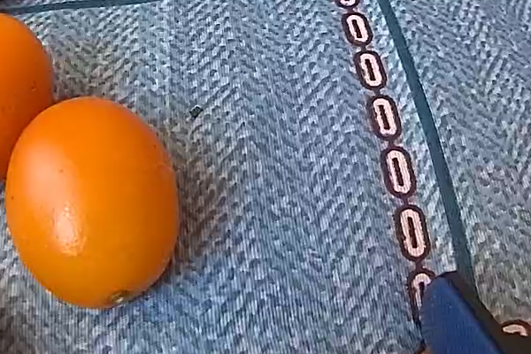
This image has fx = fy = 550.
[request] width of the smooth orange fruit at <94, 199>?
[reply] Approx. 3.4 centimetres.
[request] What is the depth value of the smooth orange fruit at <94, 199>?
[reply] Approx. 9.6 centimetres.
